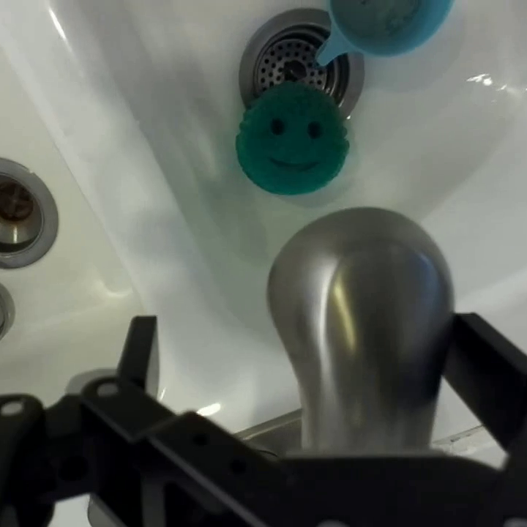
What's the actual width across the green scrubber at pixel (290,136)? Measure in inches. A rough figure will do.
It measures about 4 inches.
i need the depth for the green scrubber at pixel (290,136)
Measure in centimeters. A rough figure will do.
Depth: 47 centimeters.
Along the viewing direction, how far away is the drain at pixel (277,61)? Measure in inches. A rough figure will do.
19 inches, roughly.
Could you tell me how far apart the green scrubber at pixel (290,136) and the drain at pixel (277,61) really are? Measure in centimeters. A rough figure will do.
Around 7 centimeters.
